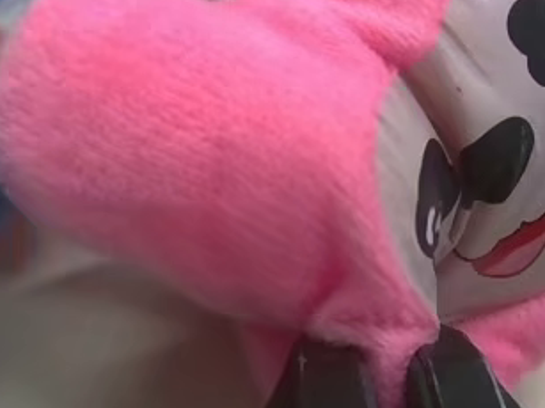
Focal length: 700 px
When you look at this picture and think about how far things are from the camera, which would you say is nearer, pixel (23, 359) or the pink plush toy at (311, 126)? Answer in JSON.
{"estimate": "pink plush toy at (311, 126)"}

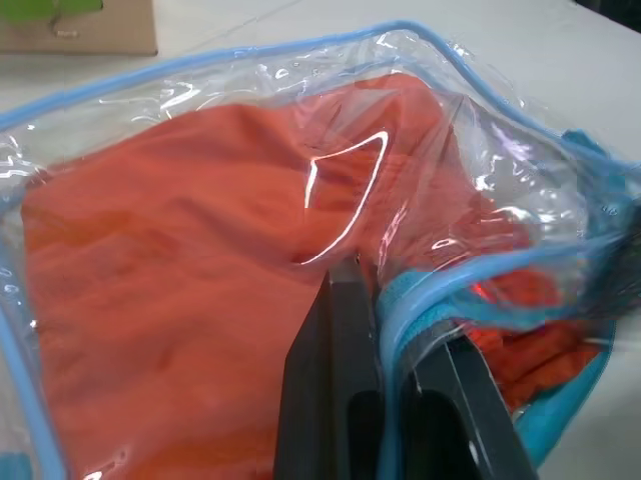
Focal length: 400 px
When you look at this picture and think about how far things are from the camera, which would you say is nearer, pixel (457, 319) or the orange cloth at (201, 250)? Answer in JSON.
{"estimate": "pixel (457, 319)"}

